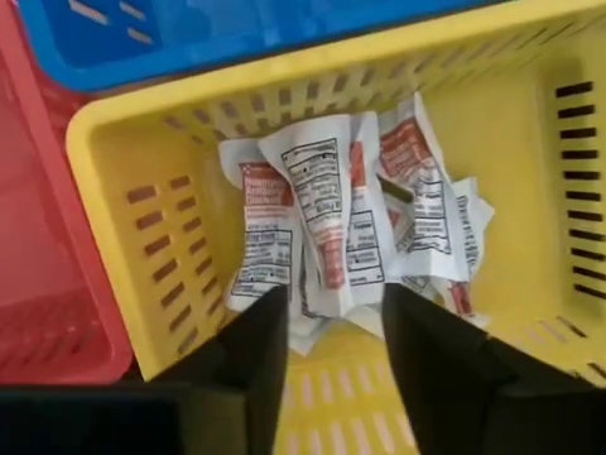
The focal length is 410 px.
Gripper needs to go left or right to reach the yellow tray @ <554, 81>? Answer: Right.
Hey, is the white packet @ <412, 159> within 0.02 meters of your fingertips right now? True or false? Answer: False.
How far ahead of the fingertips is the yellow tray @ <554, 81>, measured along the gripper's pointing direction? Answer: 4.7 centimeters.
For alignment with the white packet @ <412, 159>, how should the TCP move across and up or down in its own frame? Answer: Right 2.7 centimeters, then up 3.1 centimeters.
